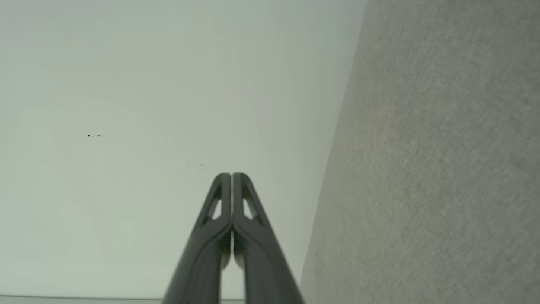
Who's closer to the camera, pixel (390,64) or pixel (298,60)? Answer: pixel (390,64)
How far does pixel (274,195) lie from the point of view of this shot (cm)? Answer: 76.5 centimeters
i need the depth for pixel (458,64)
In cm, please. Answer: 19.3 centimeters
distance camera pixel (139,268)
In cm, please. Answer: 78.8 centimeters
